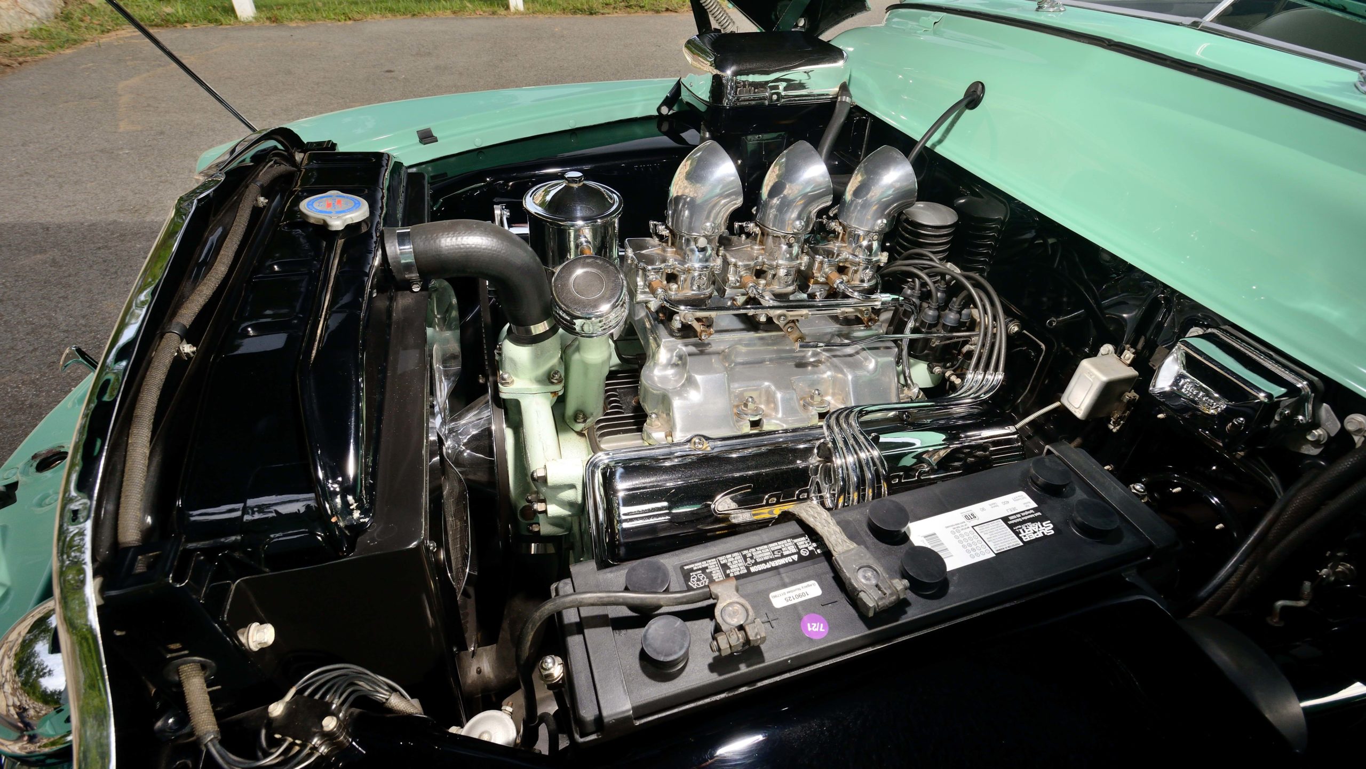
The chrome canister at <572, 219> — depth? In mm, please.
Approximately 947 millimetres.

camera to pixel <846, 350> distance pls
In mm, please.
Approximately 1038 millimetres.

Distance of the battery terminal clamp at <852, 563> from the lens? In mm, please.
Approximately 660 millimetres.

